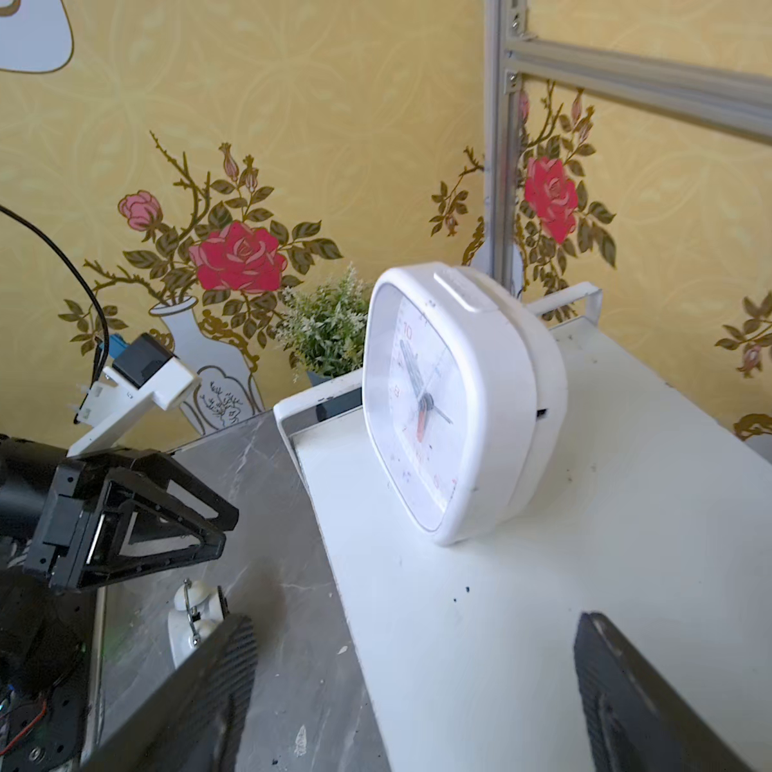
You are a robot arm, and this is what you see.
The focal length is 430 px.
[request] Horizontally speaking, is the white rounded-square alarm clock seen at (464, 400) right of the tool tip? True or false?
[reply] true
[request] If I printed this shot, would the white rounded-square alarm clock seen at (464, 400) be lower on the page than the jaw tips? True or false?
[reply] false
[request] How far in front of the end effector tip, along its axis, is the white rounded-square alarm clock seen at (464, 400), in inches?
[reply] 2.1
